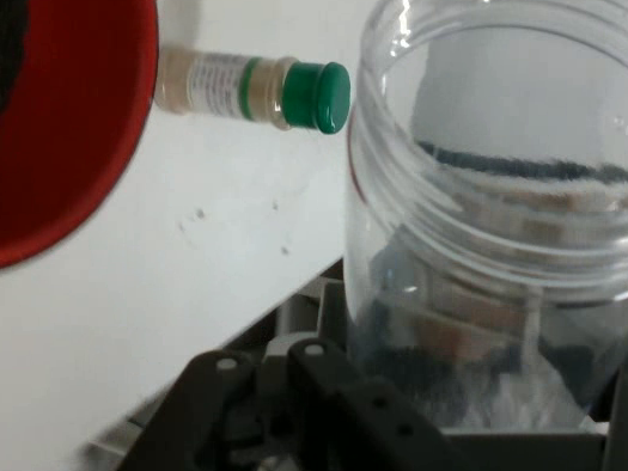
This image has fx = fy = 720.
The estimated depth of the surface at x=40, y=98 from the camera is 28.9 cm.
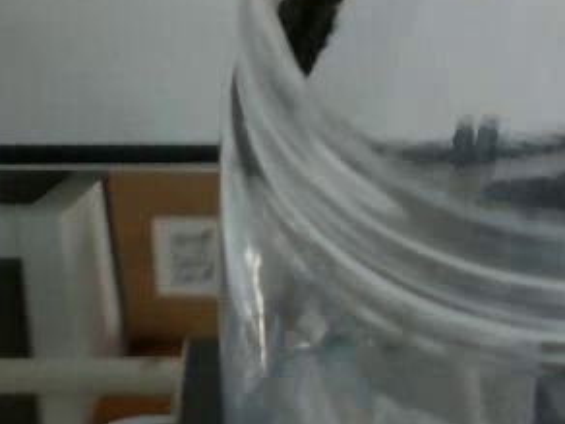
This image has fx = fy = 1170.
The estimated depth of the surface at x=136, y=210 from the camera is 138.7 cm.
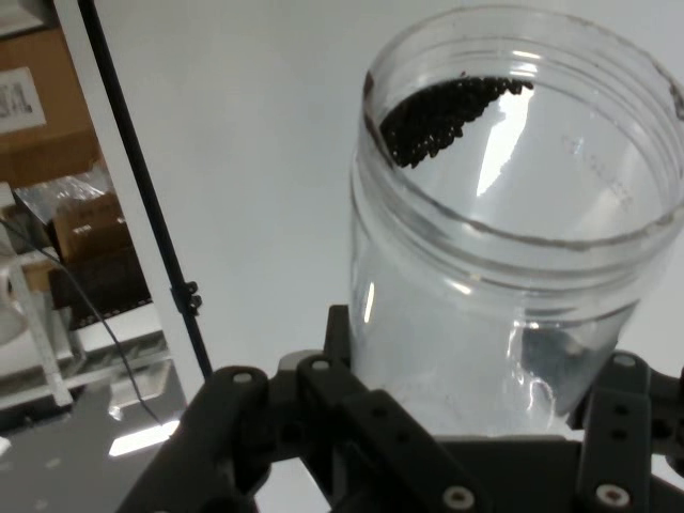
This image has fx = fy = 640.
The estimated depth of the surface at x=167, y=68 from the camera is 93.8 cm.
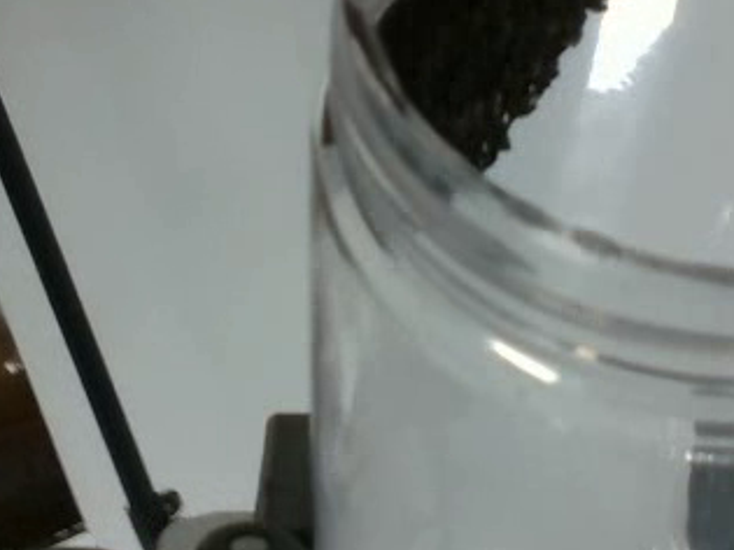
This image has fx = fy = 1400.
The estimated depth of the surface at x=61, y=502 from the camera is 163.1 cm.
